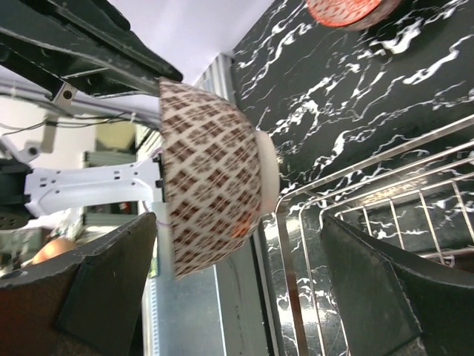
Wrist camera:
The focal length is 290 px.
Query: Tell me the sideways offset of the lattice bowl at x=215, y=178 relative to the end effector. (in cm)
Result: 0.9 cm to the left
